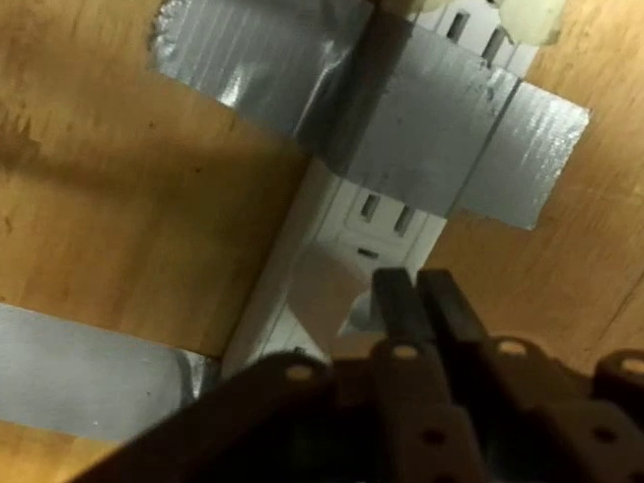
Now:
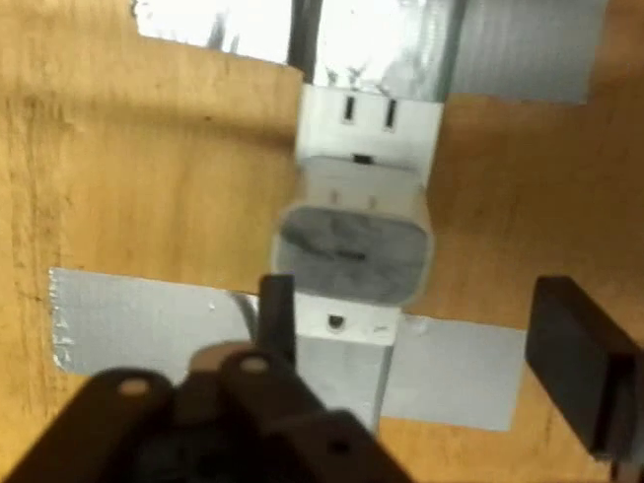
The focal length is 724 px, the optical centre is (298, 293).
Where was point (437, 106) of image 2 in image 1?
[443, 221]
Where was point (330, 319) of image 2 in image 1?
hidden
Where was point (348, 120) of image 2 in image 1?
[363, 216]
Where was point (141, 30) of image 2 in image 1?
[158, 66]
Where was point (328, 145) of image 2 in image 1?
[340, 234]
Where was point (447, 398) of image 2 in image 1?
hidden
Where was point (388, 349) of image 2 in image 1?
hidden
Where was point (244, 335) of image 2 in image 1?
[171, 391]
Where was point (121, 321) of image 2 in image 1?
[33, 362]
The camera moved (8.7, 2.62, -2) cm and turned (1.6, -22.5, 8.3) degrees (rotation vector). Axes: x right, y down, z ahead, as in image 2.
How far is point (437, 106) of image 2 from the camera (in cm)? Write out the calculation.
In image 1: (443, 221)
Lens distortion: small
With the camera's turn undone = (443, 221) rotated by (-1.6, 22.5, -8.3) degrees = (767, 184)
Shift in x = 767 - 437 = 330 px
Pixels from centre = 767 - 298 = 469 px
Depth = (focal length * move right - pixels from centre * move ahead) / shift = (724 * 8.7 - 469 * (-2)) / 330 = (6298.8 - (-938)) / 330 = 7236.8 / 330 = 21.9 cm
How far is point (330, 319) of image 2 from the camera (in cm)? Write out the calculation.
In image 1: hidden, so can't triangulate
Depth ≈ 25.2 cm
